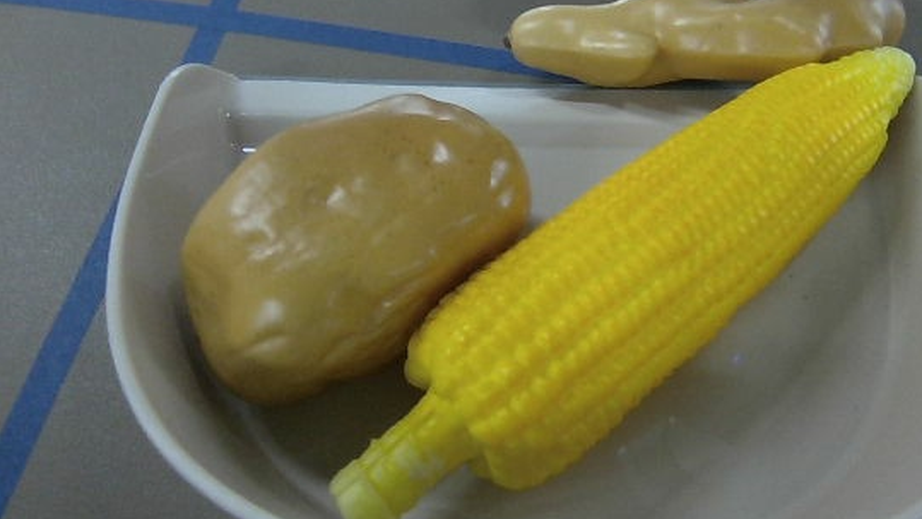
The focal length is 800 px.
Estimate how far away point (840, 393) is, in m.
0.222
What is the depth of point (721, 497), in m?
0.206
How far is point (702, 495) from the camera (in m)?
0.207
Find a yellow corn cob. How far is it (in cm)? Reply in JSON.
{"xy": [532, 360], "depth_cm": 17.2}
